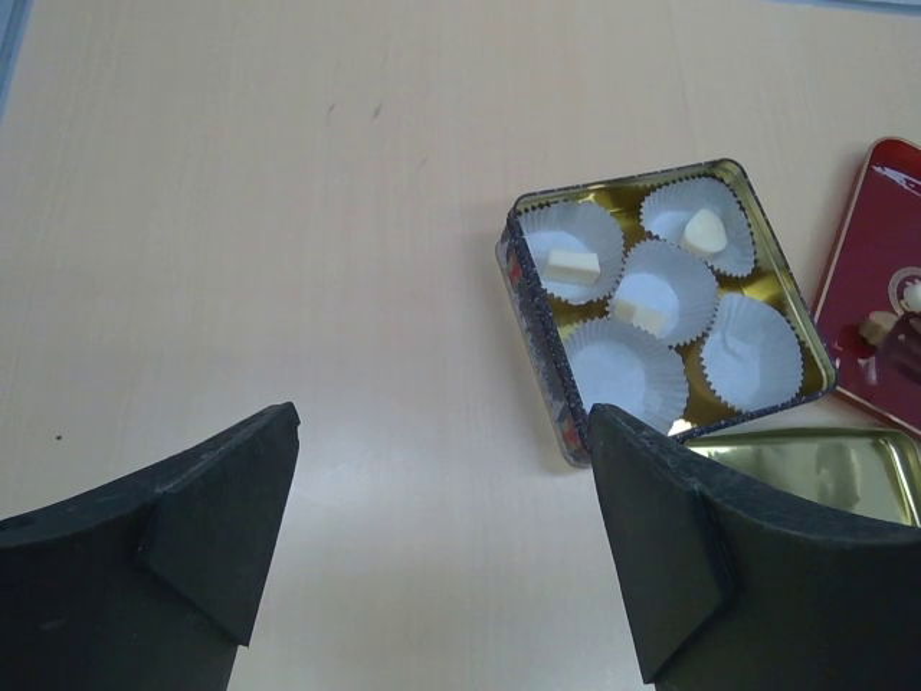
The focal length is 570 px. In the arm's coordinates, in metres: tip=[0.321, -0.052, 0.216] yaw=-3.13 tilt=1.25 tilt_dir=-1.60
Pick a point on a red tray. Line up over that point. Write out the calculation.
Red tray: pixel (874, 259)
Where the gripper would land: (413, 498)
Gap right in the image: about 0.350 m
Gap up in the image: about 0.180 m
Image right, in the arm's axes = (cos(yaw), sin(yaw)) = (cos(-3.13), sin(-3.13)) = (-1.000, -0.012)
Image up, in the arm's axes = (-sin(yaw), cos(yaw)) = (0.012, -1.000)
Move = gap right * image right + gap up * image up = 0.350 * (-1.000, -0.012) + 0.180 * (0.012, -1.000) = (-0.348, -0.184) m
New position = tip + move = (0.321, -0.052) + (-0.348, -0.184) = (-0.027, -0.236) m
Length of the move = sqrt((-0.348)^2 + (-0.184)^2) = 0.394 m
Already lined up (within 0.02 m)? 0.394 >= 0.02, so no
